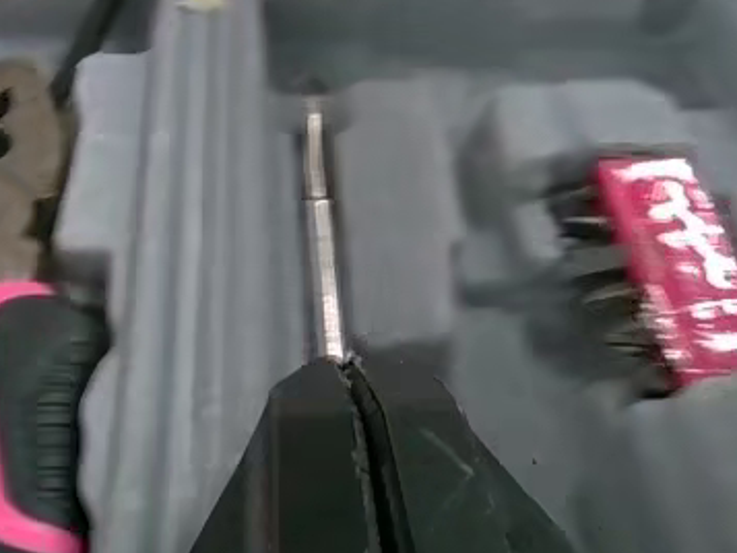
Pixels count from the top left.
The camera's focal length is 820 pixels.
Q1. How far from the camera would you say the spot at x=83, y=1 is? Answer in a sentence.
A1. The distance between the camera and the spot at x=83, y=1 comes out to 16.8 cm.

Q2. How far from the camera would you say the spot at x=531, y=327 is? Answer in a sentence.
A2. The distance between the camera and the spot at x=531, y=327 comes out to 13.4 cm.

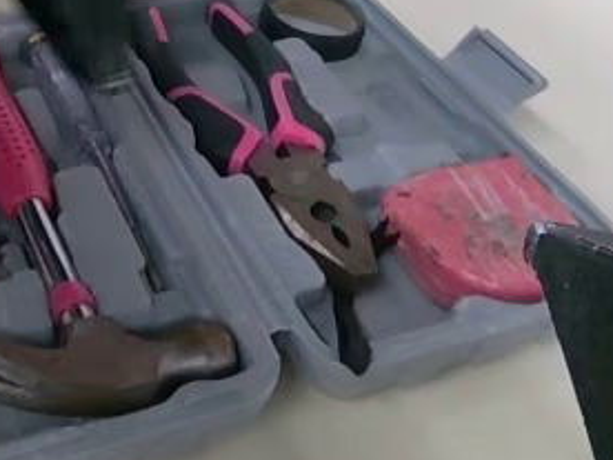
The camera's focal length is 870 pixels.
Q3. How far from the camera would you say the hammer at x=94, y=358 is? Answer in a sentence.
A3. The distance between the camera and the hammer at x=94, y=358 comes out to 22.4 cm.

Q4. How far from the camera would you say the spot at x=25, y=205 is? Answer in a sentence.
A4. The distance between the camera and the spot at x=25, y=205 comes out to 25.7 cm.

